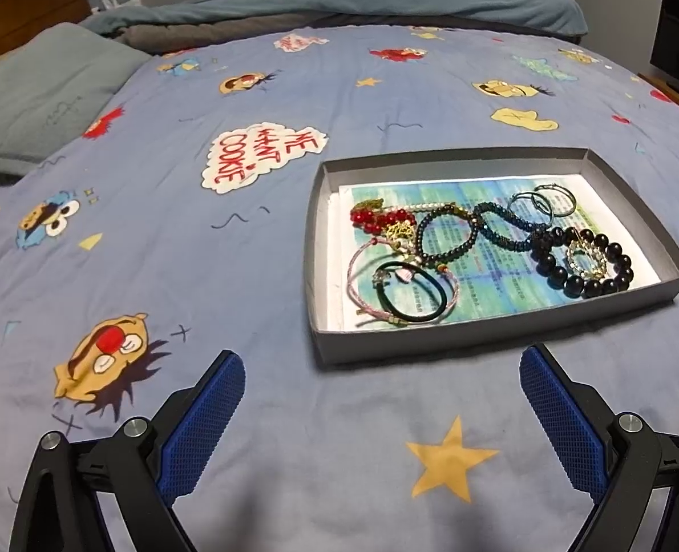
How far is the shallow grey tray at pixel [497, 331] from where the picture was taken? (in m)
0.192 meters
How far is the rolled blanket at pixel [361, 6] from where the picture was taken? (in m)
0.870 meters
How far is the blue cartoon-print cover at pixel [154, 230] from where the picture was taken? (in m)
0.319 meters
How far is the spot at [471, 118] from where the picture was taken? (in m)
0.419 meters
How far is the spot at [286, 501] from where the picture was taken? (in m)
0.159 meters
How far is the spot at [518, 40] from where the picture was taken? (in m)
0.777 meters
